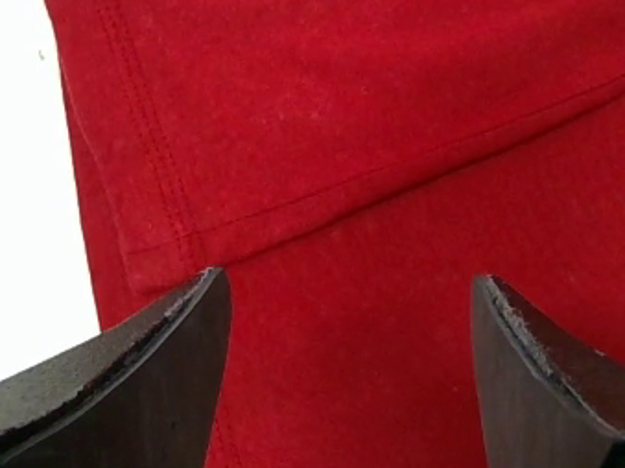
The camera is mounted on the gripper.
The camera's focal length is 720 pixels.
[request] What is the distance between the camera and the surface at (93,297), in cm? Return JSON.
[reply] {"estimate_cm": 24.2}
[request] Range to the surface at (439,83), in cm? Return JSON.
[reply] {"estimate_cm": 22.3}
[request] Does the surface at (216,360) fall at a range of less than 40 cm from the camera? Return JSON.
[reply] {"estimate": true}
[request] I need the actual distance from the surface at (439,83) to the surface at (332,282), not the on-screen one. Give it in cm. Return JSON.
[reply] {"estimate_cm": 7.1}
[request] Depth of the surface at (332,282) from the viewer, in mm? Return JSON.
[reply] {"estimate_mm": 223}
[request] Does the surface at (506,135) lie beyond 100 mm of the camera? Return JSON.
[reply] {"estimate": true}
